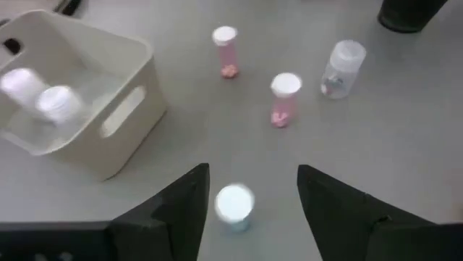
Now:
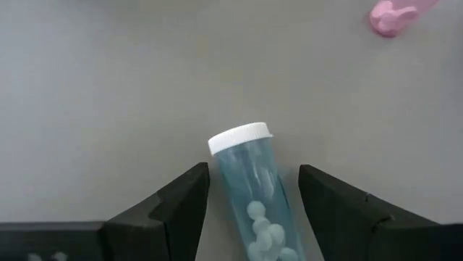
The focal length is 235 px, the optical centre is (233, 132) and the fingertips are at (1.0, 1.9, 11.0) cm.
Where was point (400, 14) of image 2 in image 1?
[282, 119]
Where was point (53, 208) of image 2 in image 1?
out of view
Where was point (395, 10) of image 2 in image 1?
[280, 118]
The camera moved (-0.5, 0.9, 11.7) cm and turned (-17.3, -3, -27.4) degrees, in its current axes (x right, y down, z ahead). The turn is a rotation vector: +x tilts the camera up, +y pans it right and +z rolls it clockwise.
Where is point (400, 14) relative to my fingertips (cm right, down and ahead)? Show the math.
Match in image 1: (282, 119)
Lens distortion: small
Corrected for the turn = (282, 119) rotated by (17.3, 3, 27.4) degrees = (315, 76)
Shift in x = 315 − 400 = -85 px
Pixels from centre = 315 − 233 = 82 px
Depth = (focal length × move right − pixels from centre × move ahead) ÷ shift = (235 × (-0.5) − 82 × 11.7) ÷ (-85) = (-117.5 − 959.4) ÷ (-85) = -1076.9 ÷ (-85) = 12.7 cm
Right of the camera = (x − centre x) × depth ÷ focal length = (400 − 233) × 12.7 ÷ 235 = 9.0 cm
Down from the camera = (y − centre y) × depth ÷ focal length = (14 − 132) × 12.7 ÷ 235 = -6.4 cm
Offset = (right, down, depth) − fingertips = (9.0, -6.4, 12.7) − (1.0, 1.9, 11.0) = (8.0, -8.3, 1.7) cm
Between the fingers? no
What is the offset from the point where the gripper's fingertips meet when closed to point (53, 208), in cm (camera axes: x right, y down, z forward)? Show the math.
Match in image 1: out of view, so can't triangulate
Depth by eye ≈ 10.3 cm
Right of the camera = (x − centre x) × depth ÷ focal length = (53 − 233) × 10.3 ÷ 235 = -7.9 cm
Down from the camera = (y − centre y) × depth ÷ focal length = (208 − 132) × 10.3 ÷ 235 = 3.3 cm
Offset = (right, down, depth) − fingertips = (-7.9, 3.3, 10.3) − (1.0, 1.9, 11.0) = (-8.9, 1.4, -0.7) cm
Between the fingers? no
